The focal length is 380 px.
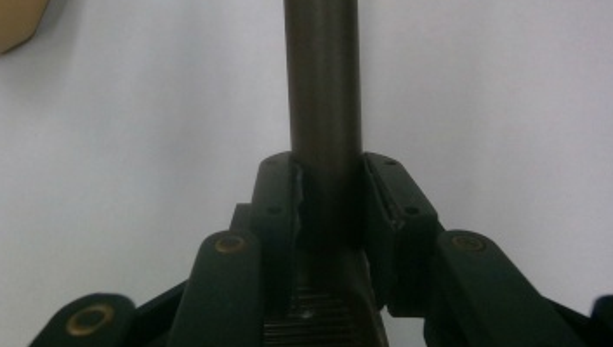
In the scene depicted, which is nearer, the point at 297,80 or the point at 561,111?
the point at 297,80

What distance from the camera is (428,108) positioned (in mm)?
179

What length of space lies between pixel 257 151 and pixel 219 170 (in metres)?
0.019

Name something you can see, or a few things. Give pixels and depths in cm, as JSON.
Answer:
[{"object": "rod", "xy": [320, 66], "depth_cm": 7.8}]

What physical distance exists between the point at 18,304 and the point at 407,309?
17.4cm

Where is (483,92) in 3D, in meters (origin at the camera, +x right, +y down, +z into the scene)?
(0.084, -0.039, 0.181)

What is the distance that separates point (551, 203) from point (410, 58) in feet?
0.310

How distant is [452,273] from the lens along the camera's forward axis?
0.200 feet

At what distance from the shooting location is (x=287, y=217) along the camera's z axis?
2.75 inches

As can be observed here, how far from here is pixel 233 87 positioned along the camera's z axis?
173 mm

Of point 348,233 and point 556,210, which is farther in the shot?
point 556,210

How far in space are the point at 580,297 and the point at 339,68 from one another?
17.2 cm

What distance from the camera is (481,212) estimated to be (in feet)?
0.580

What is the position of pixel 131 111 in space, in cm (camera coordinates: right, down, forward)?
(-8.1, -2.9, 17.0)

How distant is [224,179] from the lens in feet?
0.559

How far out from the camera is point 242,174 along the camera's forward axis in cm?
17.1

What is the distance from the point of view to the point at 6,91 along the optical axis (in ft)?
0.546
